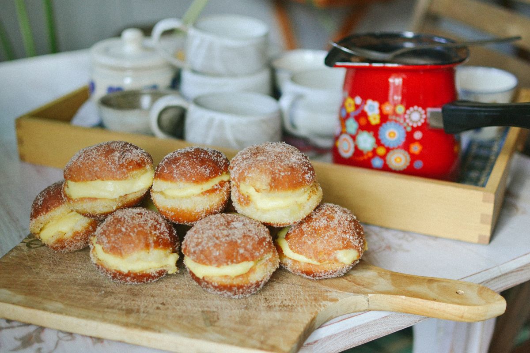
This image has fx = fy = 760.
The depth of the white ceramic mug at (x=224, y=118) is 65 cm.
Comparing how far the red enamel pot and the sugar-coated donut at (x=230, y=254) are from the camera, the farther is the red enamel pot.
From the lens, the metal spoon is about 63 cm away.
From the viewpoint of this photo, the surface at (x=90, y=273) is 54 cm away.
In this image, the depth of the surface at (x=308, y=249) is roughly 54 cm.
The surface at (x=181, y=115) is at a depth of 70 cm.
